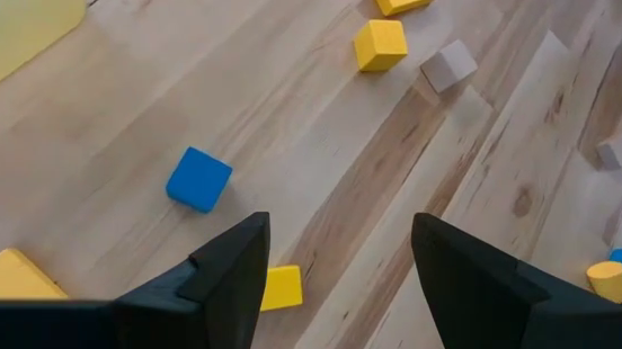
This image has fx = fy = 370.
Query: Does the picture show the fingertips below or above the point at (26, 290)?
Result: Above.
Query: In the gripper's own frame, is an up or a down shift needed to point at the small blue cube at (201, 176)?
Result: Down.
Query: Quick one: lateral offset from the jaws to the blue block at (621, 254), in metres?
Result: Right: 0.289 metres.
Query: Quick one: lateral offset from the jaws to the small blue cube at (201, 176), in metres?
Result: Left: 0.078 metres.
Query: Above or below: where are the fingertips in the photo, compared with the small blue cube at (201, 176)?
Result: Below.
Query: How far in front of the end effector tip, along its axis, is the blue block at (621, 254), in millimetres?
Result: Approx. 208 millimetres.
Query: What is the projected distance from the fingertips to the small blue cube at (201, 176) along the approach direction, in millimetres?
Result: Approx. 106 millimetres.
